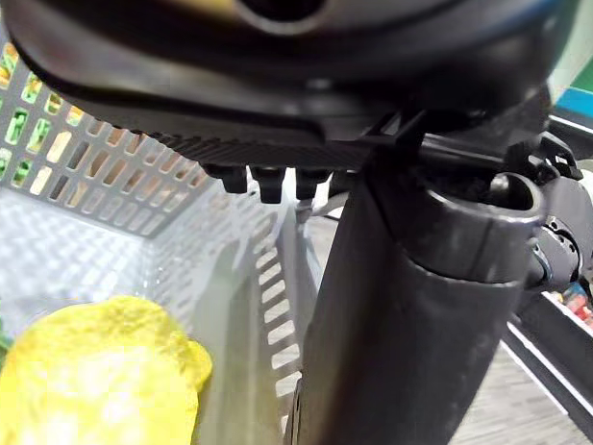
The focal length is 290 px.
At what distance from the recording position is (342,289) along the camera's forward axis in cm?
6.8

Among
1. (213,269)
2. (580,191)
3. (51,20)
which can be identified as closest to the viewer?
(51,20)

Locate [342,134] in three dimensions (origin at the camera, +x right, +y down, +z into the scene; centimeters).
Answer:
(0.9, -1.8, 5.9)

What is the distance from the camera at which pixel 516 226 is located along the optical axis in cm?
4.1

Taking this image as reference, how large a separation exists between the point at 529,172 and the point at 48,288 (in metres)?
0.338

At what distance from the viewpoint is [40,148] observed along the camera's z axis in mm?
209

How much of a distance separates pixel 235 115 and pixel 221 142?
0.047 ft

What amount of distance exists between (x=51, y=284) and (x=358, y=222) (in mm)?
251

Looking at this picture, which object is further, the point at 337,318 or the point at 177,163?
the point at 177,163

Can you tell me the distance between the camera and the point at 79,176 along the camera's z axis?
0.780 feet

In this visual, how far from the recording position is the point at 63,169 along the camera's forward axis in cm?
23.1

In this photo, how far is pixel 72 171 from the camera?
234mm

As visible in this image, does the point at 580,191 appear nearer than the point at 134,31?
No

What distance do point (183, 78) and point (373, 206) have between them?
0.042 metres

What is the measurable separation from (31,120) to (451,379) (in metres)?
0.303

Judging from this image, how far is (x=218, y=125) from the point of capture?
0.195 feet

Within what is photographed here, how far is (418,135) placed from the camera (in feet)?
0.196

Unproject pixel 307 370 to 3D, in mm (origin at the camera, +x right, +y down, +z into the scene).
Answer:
(3, 44, 83)

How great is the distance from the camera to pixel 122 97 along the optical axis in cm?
5.4

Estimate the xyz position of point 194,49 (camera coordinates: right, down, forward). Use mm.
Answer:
(-16, -27, 47)

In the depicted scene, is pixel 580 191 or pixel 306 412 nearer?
pixel 306 412

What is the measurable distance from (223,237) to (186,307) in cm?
6.0

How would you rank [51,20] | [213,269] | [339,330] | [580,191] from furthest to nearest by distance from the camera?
[213,269] > [580,191] > [339,330] > [51,20]
